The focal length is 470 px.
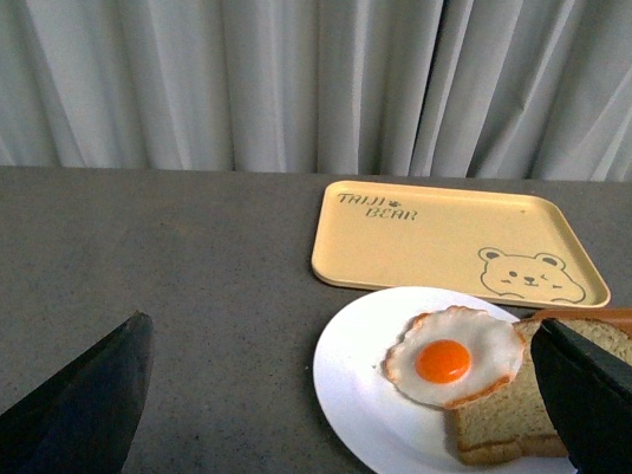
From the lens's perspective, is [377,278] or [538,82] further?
[538,82]

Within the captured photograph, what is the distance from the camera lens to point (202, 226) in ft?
1.941

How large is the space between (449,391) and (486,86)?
43.5 cm

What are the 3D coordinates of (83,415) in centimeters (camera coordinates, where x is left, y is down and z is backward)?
(3.6, 2.8, -7.2)

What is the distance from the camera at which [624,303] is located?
1.609 ft

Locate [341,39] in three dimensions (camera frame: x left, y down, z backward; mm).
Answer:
(-33, -252, -600)

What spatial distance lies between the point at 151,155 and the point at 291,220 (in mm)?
257

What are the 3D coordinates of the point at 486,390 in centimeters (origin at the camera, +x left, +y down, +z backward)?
(-12.0, 10.9, -33.8)

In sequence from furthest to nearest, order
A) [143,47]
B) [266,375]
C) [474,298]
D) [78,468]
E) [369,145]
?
[369,145]
[143,47]
[474,298]
[266,375]
[78,468]

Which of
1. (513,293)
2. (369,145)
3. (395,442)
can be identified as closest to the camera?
(395,442)

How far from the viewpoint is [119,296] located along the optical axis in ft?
1.553

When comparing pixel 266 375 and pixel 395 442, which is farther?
pixel 266 375

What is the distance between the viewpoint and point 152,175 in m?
0.711

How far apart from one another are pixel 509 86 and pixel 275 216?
36.6 cm

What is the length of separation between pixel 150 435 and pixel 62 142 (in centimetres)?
50.8

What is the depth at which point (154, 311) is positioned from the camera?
1.495ft

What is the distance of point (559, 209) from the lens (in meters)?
0.624

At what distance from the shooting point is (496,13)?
22.39 inches

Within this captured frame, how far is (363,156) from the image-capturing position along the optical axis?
2.396 ft

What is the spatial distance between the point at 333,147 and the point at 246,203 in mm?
157

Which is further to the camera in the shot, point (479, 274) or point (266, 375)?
point (479, 274)

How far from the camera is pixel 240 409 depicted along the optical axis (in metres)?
0.362
